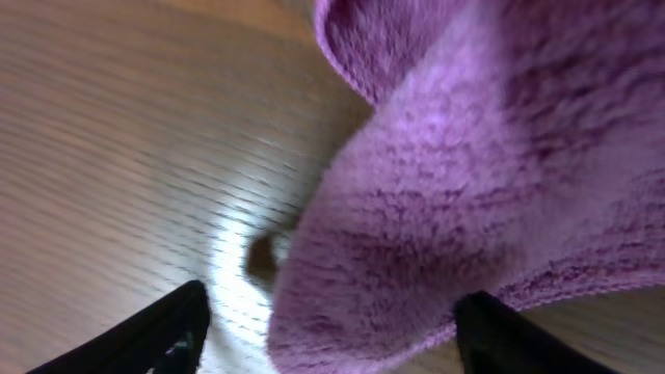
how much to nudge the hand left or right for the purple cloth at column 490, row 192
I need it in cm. right by 3.5
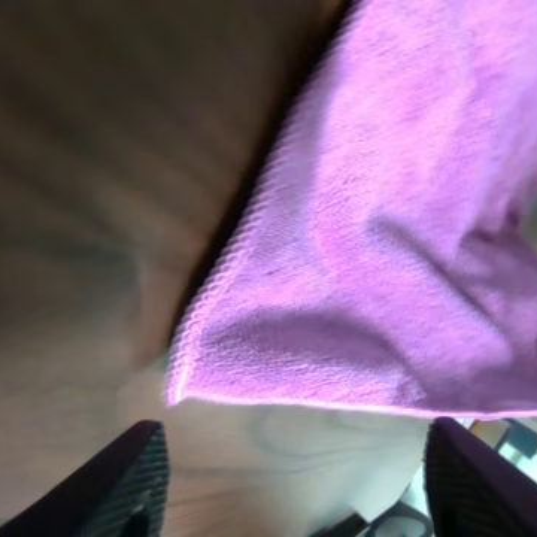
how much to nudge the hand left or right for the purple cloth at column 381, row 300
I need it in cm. right by 3.8
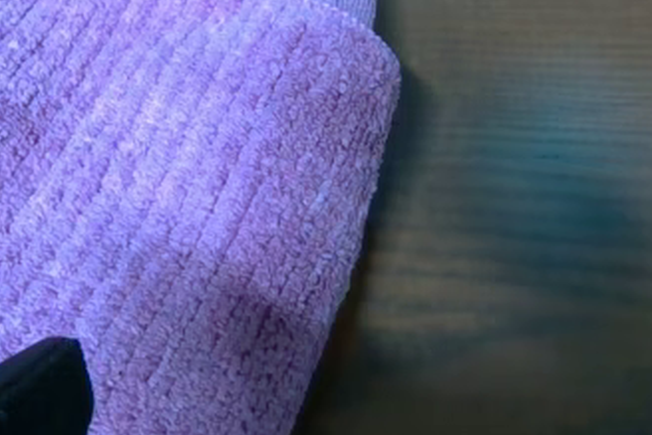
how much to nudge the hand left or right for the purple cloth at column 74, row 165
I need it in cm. left by 7.4
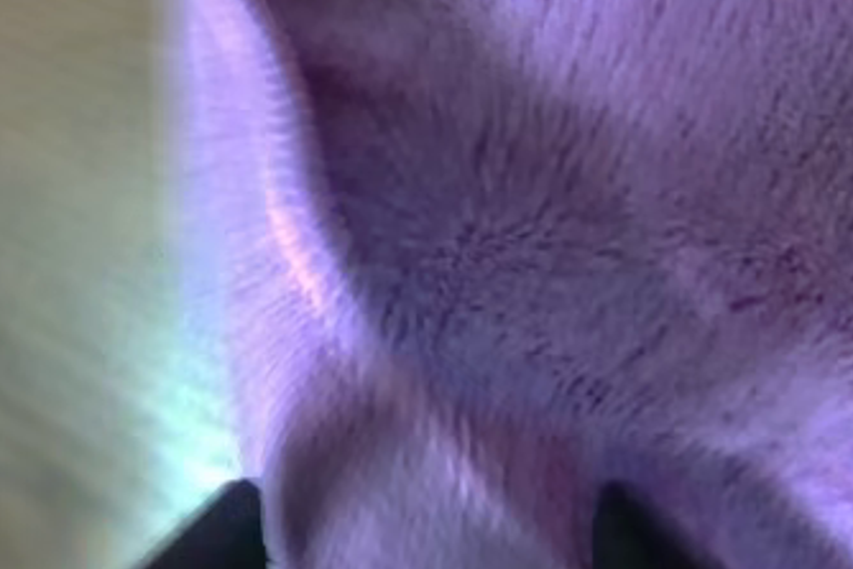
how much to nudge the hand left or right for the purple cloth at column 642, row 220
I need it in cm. right by 3.6
